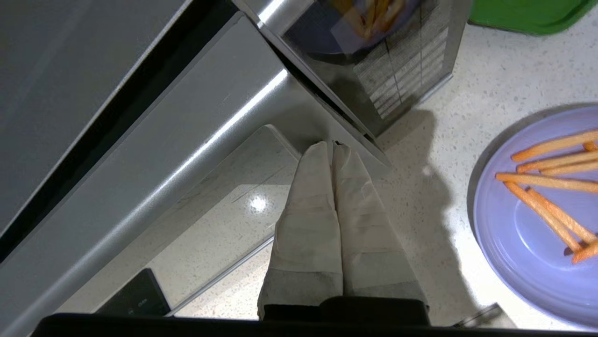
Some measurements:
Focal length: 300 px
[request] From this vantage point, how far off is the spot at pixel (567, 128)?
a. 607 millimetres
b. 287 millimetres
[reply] b
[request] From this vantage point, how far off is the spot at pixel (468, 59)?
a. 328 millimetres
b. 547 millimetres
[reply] a
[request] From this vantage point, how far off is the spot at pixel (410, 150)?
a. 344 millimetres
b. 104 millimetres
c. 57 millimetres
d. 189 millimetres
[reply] a
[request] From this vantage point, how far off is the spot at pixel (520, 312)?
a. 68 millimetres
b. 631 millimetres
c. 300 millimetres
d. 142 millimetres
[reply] c
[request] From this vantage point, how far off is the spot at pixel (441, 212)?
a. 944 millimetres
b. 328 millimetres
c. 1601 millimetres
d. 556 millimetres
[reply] b
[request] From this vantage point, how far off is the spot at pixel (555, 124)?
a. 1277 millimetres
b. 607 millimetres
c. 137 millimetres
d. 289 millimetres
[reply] d
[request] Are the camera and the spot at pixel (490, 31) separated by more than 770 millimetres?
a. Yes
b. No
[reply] b
